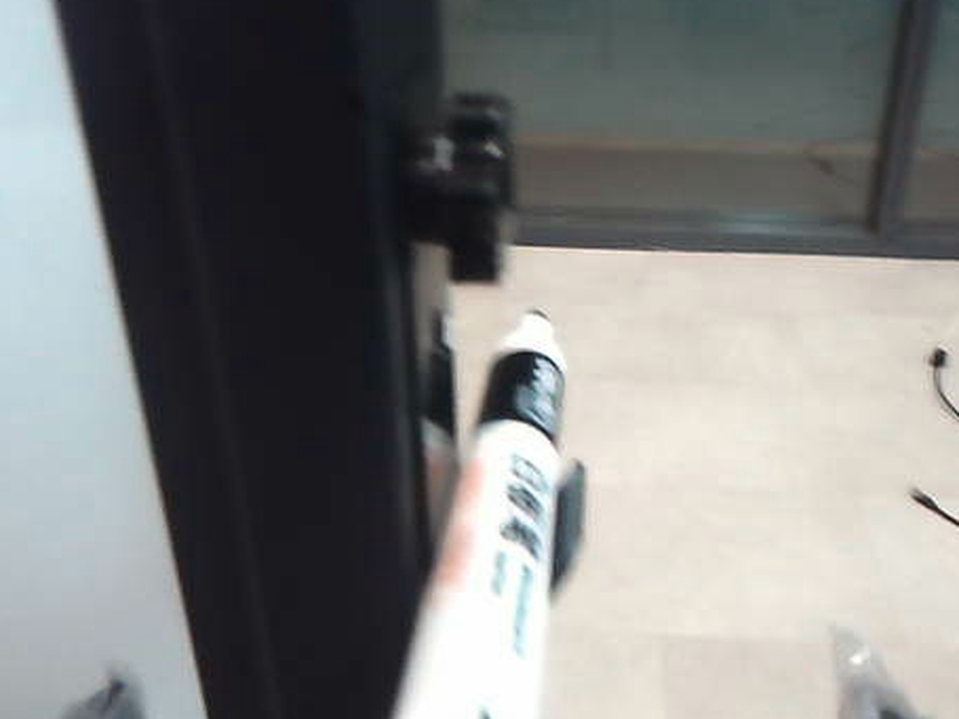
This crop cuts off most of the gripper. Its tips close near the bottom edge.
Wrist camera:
1. Which direction, up or down in its own view, must the hand go to point right at the black clamp @ 466,186?
up
2. What is the forward (approach-axis) distance from the jaw tips to the black clamp @ 466,186?
36 mm
3. sideways offset the black clamp @ 466,186 vs gripper
4 mm to the left
4. What forward distance along the tool axis separates the fingertips from the pen @ 494,599?
18 mm
